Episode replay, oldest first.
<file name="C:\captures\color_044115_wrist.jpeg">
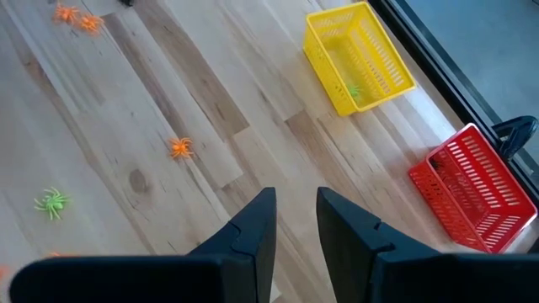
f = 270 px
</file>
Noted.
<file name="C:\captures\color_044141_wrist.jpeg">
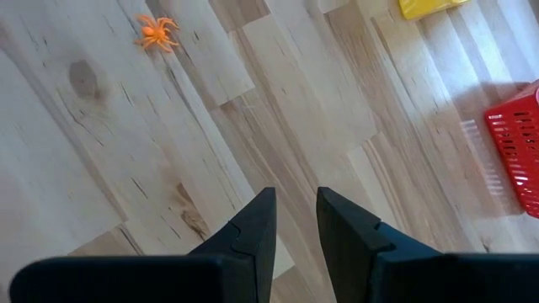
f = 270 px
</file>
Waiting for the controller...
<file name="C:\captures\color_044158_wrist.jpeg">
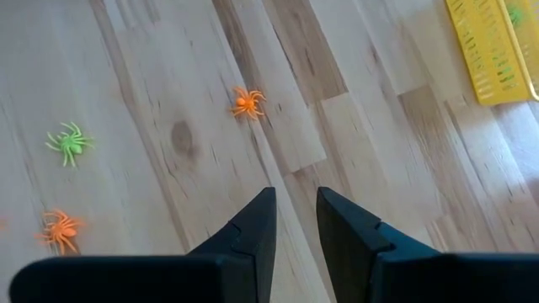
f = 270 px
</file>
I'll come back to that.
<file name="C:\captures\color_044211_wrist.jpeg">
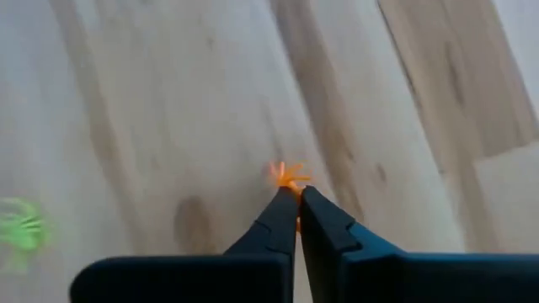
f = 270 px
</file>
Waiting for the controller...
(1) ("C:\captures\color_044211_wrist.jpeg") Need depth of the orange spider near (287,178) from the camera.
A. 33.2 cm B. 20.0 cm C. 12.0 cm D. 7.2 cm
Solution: C. 12.0 cm
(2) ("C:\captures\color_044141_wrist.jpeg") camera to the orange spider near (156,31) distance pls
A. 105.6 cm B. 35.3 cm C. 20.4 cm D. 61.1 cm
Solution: C. 20.4 cm
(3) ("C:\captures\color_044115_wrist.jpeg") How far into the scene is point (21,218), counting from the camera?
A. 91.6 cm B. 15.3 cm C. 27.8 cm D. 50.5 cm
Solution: C. 27.8 cm
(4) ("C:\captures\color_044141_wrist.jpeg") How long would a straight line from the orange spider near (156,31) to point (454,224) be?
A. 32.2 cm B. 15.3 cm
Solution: A. 32.2 cm
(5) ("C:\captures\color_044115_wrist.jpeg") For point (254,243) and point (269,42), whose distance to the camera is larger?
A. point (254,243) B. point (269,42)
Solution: B. point (269,42)
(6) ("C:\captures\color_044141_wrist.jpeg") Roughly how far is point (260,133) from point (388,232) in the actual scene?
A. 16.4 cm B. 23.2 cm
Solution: A. 16.4 cm
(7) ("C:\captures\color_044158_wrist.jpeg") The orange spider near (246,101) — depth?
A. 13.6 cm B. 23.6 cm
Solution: B. 23.6 cm
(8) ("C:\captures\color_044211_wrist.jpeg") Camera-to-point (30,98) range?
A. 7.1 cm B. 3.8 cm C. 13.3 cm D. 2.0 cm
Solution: C. 13.3 cm
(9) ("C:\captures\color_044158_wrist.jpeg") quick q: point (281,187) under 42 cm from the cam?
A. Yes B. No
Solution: A. Yes
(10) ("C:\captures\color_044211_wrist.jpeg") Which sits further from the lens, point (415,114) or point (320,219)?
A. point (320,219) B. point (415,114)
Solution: B. point (415,114)
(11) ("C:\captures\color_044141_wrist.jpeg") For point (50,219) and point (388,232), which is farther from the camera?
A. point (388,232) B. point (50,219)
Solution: B. point (50,219)
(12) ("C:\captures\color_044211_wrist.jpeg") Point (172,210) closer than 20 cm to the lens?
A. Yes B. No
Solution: A. Yes
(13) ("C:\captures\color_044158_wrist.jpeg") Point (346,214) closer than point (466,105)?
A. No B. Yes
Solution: B. Yes
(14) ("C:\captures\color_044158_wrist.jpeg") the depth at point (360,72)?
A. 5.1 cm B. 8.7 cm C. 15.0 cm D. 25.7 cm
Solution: D. 25.7 cm
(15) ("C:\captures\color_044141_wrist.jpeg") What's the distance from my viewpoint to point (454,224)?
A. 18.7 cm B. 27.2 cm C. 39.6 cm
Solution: B. 27.2 cm
